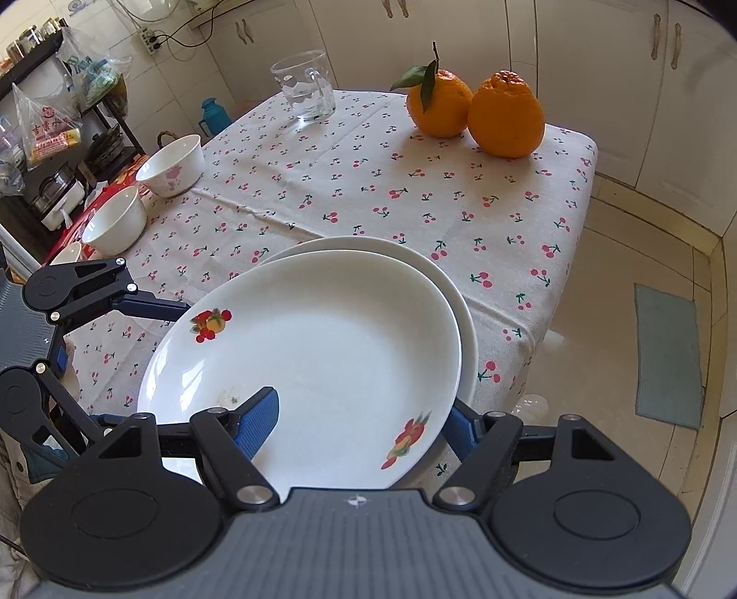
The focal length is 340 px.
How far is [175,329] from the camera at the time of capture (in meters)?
0.17

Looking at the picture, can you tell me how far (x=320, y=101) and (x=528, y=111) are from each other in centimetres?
28.8

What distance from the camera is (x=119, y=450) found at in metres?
0.07

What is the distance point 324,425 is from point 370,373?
3.4cm

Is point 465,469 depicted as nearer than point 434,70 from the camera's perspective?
Yes

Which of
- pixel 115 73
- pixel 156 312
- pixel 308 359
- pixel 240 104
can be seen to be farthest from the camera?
pixel 240 104

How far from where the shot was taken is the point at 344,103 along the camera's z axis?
0.46m

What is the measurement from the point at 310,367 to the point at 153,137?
191.5cm

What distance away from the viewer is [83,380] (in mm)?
284

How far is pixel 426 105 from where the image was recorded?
302 millimetres

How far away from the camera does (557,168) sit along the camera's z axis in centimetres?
28.3

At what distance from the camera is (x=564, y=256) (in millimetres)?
239

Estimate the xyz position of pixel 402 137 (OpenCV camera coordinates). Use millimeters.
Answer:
(54, -212, 365)

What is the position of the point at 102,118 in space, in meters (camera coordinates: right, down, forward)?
(-1.247, -0.973, 1.117)

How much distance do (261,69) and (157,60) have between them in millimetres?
591

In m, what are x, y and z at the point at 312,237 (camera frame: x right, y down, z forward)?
(-0.040, -0.071, 0.302)

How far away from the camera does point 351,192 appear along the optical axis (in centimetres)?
32.5

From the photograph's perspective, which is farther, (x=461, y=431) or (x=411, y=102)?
(x=411, y=102)

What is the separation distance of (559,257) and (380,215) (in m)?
0.16

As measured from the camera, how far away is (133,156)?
1.16m

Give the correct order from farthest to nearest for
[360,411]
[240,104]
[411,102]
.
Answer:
[240,104] → [411,102] → [360,411]

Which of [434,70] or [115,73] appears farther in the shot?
[115,73]

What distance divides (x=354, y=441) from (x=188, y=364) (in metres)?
0.10
